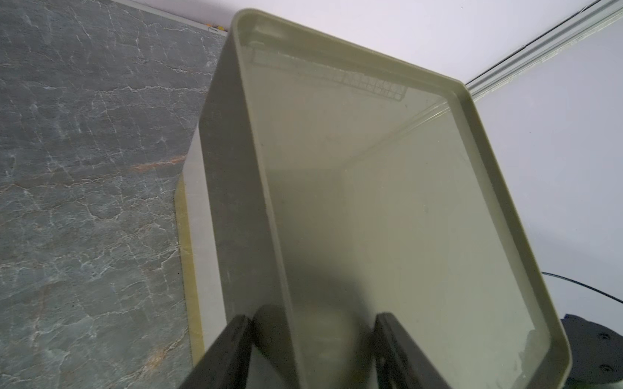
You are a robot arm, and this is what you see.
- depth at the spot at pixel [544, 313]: 18.1 cm.
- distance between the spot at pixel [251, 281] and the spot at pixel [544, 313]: 21.2 cm.
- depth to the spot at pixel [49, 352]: 18.5 cm.
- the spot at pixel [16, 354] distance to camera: 17.6 cm.
